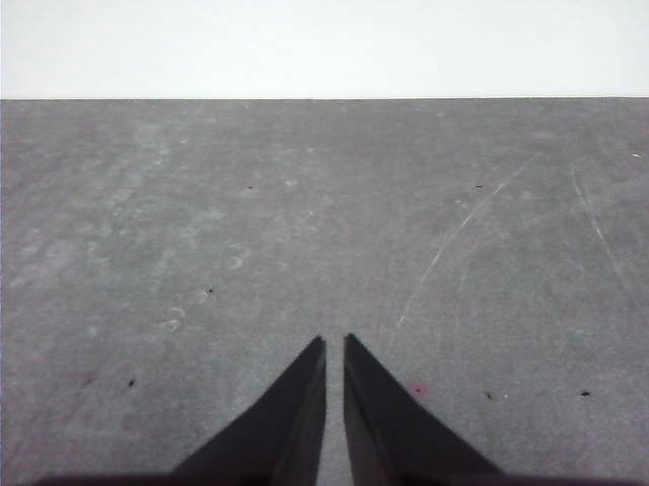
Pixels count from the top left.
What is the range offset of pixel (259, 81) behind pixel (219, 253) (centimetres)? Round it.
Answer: 31 cm
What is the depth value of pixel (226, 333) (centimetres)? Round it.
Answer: 29 cm
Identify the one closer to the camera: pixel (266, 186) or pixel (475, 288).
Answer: Pixel (475, 288)
